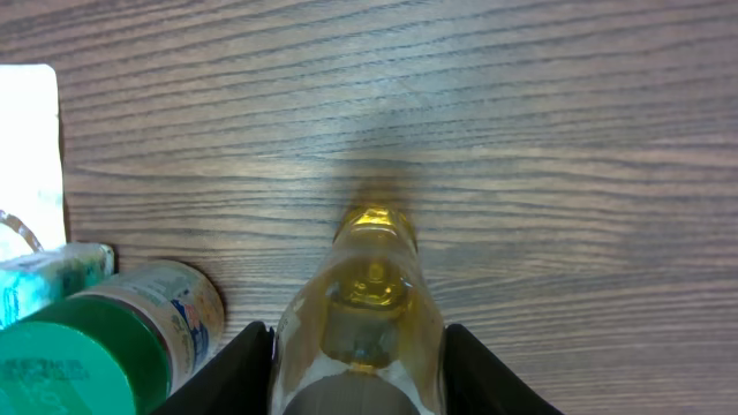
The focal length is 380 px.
The actual distance between pixel (559, 194) and pixel (639, 187) is close to 4.3 centimetres.
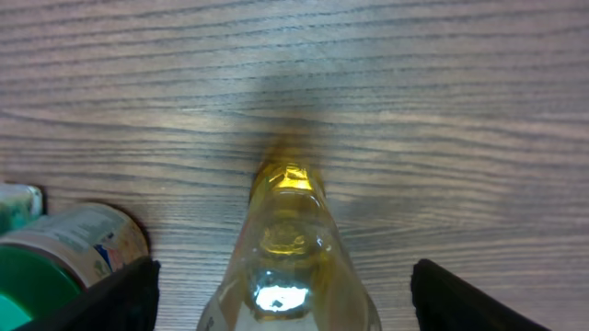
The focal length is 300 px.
The actual distance between pixel (286, 62) and pixel (18, 201) is close to 17.1 centimetres.
